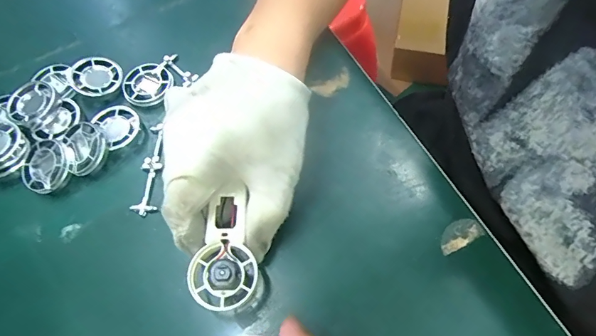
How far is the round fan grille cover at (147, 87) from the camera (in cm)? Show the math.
Endpoints: (122, 83), (173, 83)
True span ~ 4.1 cm
Apparent span = 173 - 122 = 51 px
Focal length ~ 410 px
Depth = focal length * true span / apparent span = 410 * 4.1 / 51 = 33.0 cm
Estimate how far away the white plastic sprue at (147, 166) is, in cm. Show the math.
Endpoints: (162, 123), (138, 214)
True span ~ 6.8 cm
Apparent span = sqrt((162 - 138)**2 + (214 - 123)**2) = 94 px
Depth = focal length * true span / apparent span = 410 * 6.8 / 94 = 29.7 cm
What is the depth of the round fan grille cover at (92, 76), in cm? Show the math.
Endpoints: (67, 76), (123, 76)
True span ~ 4.5 cm
Apparent span = 123 - 67 = 56 px
Depth = focal length * true span / apparent span = 410 * 4.5 / 56 = 32.9 cm
